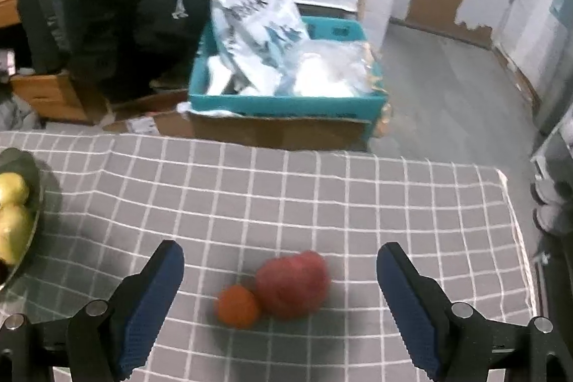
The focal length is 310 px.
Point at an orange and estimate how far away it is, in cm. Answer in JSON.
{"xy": [236, 308], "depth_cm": 27.4}
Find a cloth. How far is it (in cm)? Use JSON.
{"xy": [334, 378], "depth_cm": 26.3}
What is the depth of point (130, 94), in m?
0.852
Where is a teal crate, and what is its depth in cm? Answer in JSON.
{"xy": [365, 108], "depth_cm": 53.7}
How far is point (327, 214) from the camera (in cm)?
37.6
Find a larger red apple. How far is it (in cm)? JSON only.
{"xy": [292, 287], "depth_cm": 26.5}
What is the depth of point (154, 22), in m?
0.584
